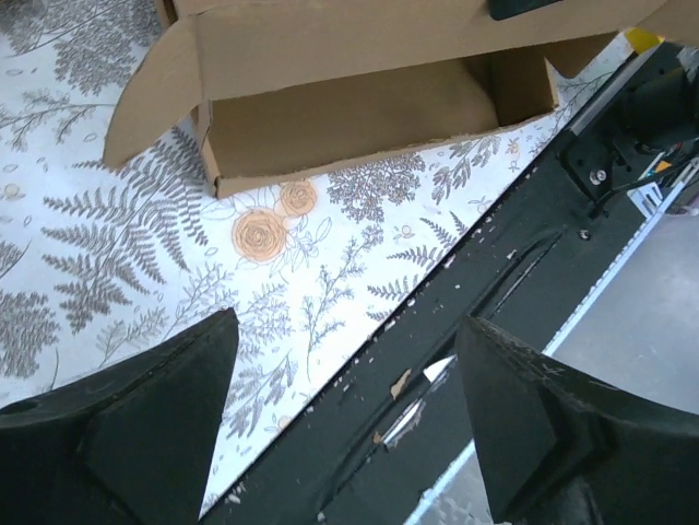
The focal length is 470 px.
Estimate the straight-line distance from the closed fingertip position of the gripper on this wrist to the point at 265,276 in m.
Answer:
0.204

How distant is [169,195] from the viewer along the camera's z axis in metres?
0.327

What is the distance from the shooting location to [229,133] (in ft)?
1.116

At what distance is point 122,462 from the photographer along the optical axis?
77 mm

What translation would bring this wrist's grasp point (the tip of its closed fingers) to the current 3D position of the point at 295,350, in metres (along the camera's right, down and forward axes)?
(-0.039, 0.045, 0.198)

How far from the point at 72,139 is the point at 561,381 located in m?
0.332

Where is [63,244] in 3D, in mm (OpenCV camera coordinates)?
(-187, -12, 306)

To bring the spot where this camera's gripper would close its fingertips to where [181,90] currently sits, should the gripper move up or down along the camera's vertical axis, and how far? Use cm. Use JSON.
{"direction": "up", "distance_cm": 9.0}

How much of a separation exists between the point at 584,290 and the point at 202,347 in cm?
39.3

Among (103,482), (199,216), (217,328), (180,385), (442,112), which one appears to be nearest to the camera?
(103,482)

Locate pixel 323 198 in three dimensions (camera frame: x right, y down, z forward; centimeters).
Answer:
(-2.0, -4.8, 35.9)

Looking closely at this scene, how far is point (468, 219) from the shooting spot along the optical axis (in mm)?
394

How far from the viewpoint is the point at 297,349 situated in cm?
34.8

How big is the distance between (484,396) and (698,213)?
48.2 cm

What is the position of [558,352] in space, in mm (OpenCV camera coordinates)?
(185, 80, 411)

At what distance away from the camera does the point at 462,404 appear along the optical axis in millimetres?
381

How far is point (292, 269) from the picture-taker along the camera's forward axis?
349 mm

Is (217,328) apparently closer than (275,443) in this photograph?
Yes

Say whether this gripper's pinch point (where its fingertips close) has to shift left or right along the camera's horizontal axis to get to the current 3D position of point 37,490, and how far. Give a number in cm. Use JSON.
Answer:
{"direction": "left", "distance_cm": 3.7}

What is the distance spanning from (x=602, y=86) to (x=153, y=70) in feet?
1.401

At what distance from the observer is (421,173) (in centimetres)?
38.4

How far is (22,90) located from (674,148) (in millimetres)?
554

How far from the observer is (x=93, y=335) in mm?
309

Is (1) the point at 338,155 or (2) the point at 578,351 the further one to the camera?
(2) the point at 578,351

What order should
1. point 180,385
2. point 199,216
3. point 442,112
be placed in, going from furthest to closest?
1. point 442,112
2. point 199,216
3. point 180,385

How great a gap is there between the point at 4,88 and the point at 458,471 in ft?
1.396

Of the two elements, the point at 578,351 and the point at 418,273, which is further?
the point at 578,351
